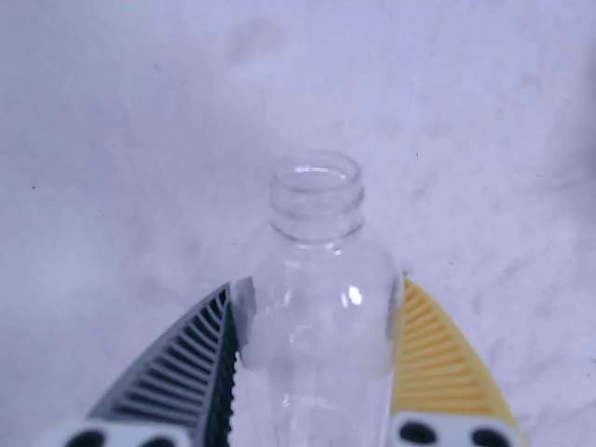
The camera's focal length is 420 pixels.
**camera to the spot at pixel (194, 245) distance pls
Round it. Use a full sentence.**
From the look of it, the spot at pixel (194, 245) is 16 centimetres from the camera.

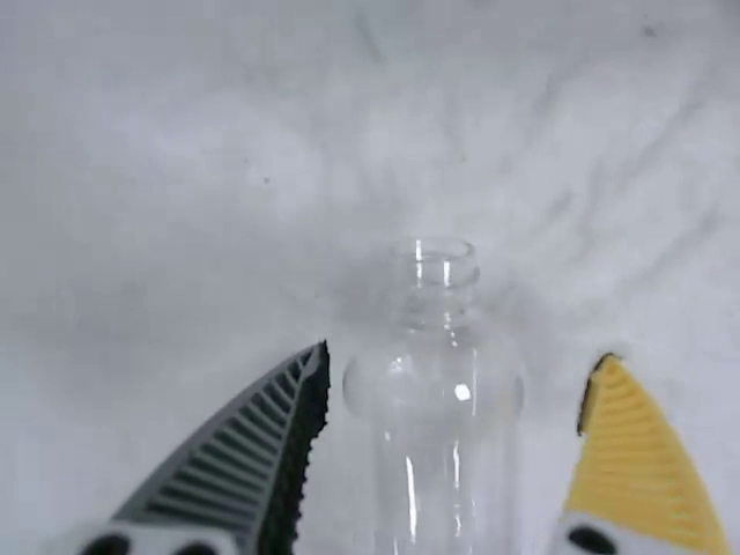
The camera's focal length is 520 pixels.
**camera to the spot at pixel (192, 331) distance pls
Round it. Use a full sentence.**
From the look of it, the spot at pixel (192, 331) is 14 centimetres from the camera.

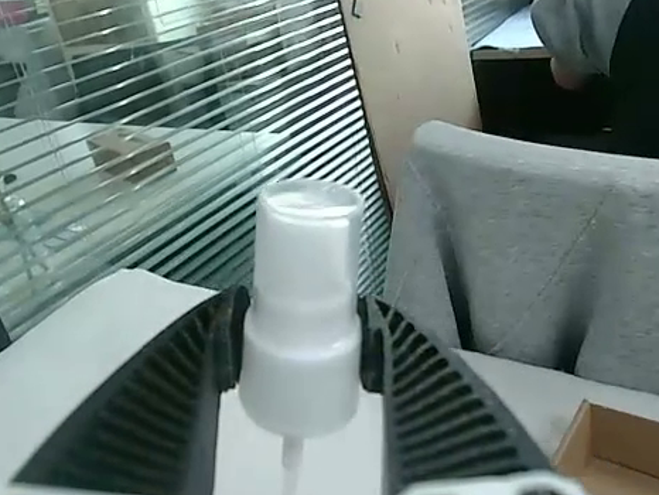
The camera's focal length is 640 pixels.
**camera to the spot at pixel (345, 409) distance pls
Round it. Use a full sentence.**
From the look of it, the spot at pixel (345, 409) is 14 centimetres from the camera.

